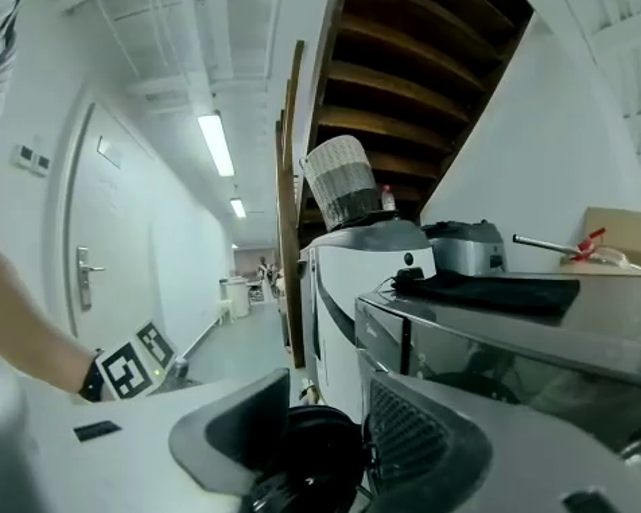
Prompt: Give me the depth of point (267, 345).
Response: About 2.33 m.

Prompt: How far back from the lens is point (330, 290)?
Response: About 0.84 m.

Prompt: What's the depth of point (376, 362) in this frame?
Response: About 0.33 m.

